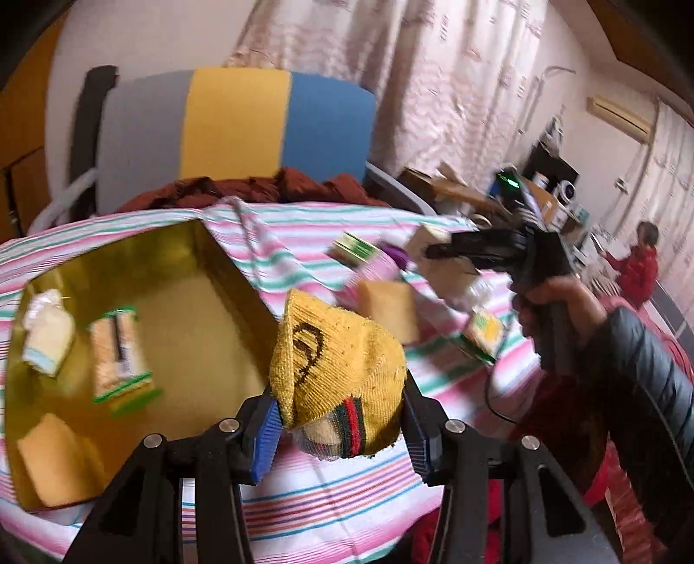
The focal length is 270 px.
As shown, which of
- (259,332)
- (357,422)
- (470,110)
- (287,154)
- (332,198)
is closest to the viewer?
(357,422)

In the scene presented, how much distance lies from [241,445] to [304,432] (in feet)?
0.085

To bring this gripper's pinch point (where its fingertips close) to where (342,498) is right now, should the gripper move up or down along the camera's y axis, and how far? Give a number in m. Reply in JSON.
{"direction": "down", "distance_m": 0.111}

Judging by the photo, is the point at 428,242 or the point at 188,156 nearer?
the point at 428,242

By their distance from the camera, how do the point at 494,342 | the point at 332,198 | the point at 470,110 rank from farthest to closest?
the point at 470,110, the point at 332,198, the point at 494,342

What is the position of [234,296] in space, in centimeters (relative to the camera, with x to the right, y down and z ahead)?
(-11.5, -0.7, 27.3)

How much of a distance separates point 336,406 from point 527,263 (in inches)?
8.56

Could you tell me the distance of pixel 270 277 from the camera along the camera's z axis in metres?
0.324

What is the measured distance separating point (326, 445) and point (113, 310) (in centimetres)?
29.1

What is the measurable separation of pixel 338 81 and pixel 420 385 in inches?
43.86

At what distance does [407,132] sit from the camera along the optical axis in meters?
0.942

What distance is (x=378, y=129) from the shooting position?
0.997 metres

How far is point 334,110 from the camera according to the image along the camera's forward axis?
850 mm

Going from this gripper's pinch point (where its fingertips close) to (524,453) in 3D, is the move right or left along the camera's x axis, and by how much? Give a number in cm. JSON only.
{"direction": "right", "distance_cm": 5.4}

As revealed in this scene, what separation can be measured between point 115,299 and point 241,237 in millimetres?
209

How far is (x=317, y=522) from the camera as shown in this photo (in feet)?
0.465

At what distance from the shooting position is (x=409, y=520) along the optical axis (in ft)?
0.502

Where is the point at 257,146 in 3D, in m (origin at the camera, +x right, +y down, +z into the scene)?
(-0.300, -0.563, 0.813)

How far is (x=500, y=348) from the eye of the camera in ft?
1.087

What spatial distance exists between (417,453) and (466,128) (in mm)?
1587

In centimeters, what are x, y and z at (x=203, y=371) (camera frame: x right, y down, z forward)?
(-12.4, 6.2, 21.2)

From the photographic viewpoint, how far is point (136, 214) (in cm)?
37.2

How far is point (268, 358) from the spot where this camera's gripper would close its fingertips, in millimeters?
131

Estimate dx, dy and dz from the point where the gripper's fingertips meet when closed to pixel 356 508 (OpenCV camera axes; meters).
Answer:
(0.012, 0.119, 0.025)

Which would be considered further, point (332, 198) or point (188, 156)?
point (188, 156)

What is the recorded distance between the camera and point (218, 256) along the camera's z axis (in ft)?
0.905

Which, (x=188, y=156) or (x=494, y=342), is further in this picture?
(x=188, y=156)
